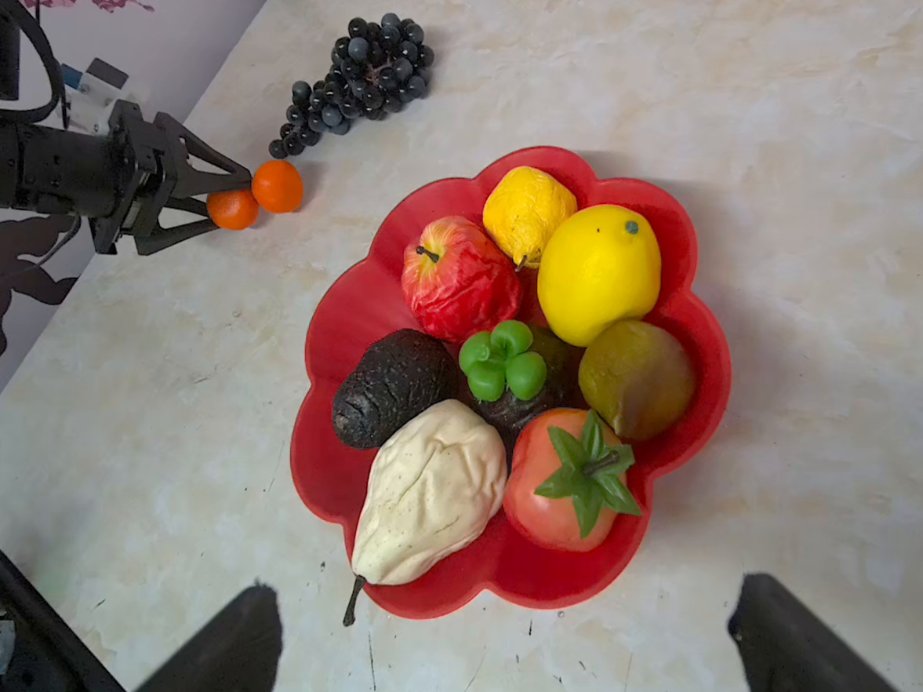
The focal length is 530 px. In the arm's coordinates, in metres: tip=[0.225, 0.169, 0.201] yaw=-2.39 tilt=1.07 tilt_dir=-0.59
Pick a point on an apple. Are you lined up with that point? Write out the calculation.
Apple: pixel (462, 288)
Spot straight below the gripper: (669, 649)
Error right in the image ~ -0.081 m
Error up in the image ~ 0.164 m
Image right, in the arm's axes = (cos(yaw), sin(yaw)) = (cos(-2.39), sin(-2.39)) = (-0.731, -0.683)
Image up, in the arm's axes = (-sin(yaw), cos(yaw)) = (0.683, -0.731)
Move = error right * image right + error up * image up = -0.081 * (-0.731, -0.683) + 0.164 * (0.683, -0.731) = (0.171, -0.065) m
New position = tip + move = (0.225, 0.169) + (0.171, -0.065) = (0.396, 0.104) m
Length of the move = sqrt(0.171**2 + (-0.065)**2) = 0.183 m
Lined up (within 0.02 m)? 0.183 >= 0.02, so no
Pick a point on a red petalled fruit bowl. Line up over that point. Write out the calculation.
Red petalled fruit bowl: pixel (546, 579)
Spot straight below the gripper: (669, 649)
Error right in the image ~ -0.043 m
Error up in the image ~ 0.024 m
Image right, in the arm's axes = (cos(yaw), sin(yaw)) = (cos(-2.39), sin(-2.39)) = (-0.731, -0.683)
Image up, in the arm's axes = (-sin(yaw), cos(yaw)) = (0.683, -0.731)
Move = error right * image right + error up * image up = -0.043 * (-0.731, -0.683) + 0.024 * (0.683, -0.731) = (0.048, 0.012) m
New position = tip + move = (0.225, 0.169) + (0.048, 0.012) = (0.273, 0.181) m
Length of the move = sqrt(0.048**2 + 0.012**2) = 0.049 m
Lined up before the move (within 0.02 m)? 0.049 >= 0.02, so no
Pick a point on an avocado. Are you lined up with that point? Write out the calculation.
Avocado: pixel (405, 376)
Spot straight below the gripper: (669, 649)
Error right in the image ~ -0.114 m
Error up in the image ~ 0.119 m
Image right, in the arm's axes = (cos(yaw), sin(yaw)) = (cos(-2.39), sin(-2.39)) = (-0.731, -0.683)
Image up, in the arm's axes = (-sin(yaw), cos(yaw)) = (0.683, -0.731)
Move = error right * image right + error up * image up = -0.114 * (-0.731, -0.683) + 0.119 * (0.683, -0.731) = (0.165, -0.009) m
New position = tip + move = (0.225, 0.169) + (0.165, -0.009) = (0.390, 0.160) m
Length of the move = sqrt(0.165**2 + (-0.009)**2) = 0.165 m
Lined up (within 0.02 m)? 0.165 >= 0.02, so no
